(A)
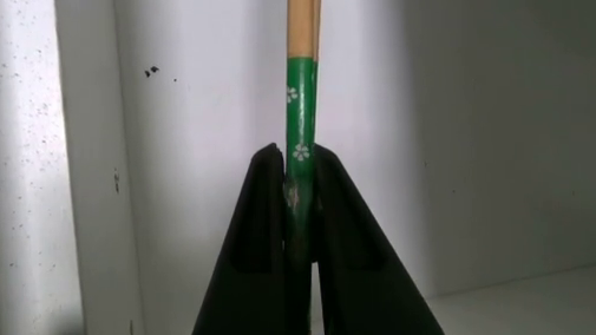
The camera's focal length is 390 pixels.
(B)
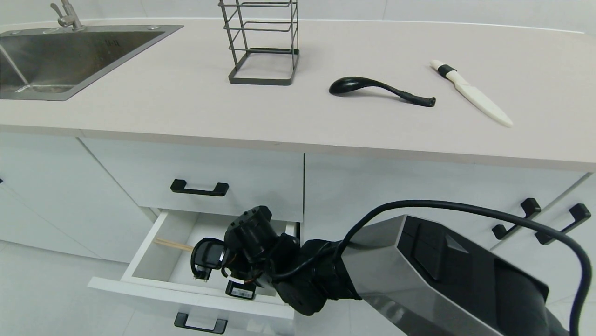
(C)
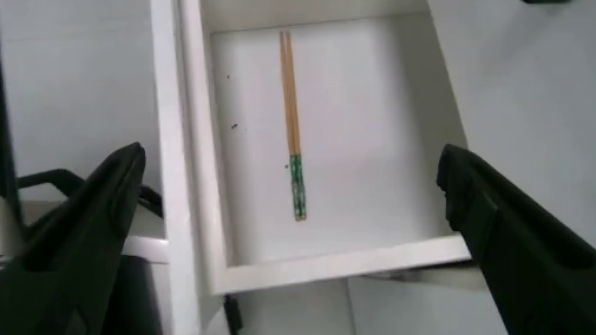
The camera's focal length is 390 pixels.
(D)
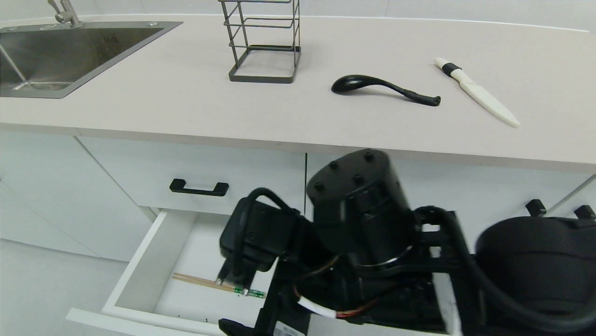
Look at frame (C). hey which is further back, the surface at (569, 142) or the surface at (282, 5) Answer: the surface at (282, 5)
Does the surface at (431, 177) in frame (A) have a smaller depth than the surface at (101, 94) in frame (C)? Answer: yep
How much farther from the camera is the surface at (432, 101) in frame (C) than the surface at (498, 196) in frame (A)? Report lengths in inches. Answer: 9.0 in
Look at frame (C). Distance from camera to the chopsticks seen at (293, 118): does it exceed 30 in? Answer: nope
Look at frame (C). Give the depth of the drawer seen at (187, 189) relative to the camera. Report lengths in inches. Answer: roughly 10.5 in
